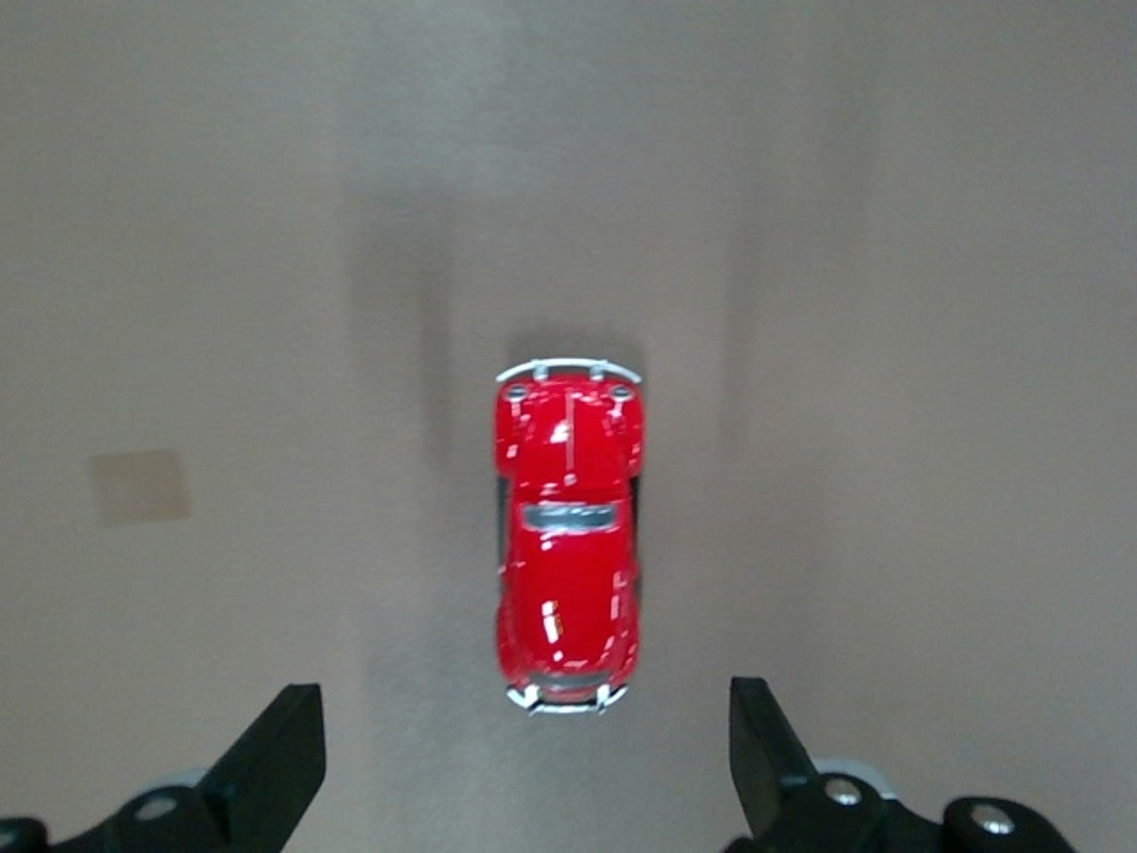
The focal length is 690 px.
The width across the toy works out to 0.039 meters.
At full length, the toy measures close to 0.113 meters.
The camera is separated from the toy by 0.195 meters.
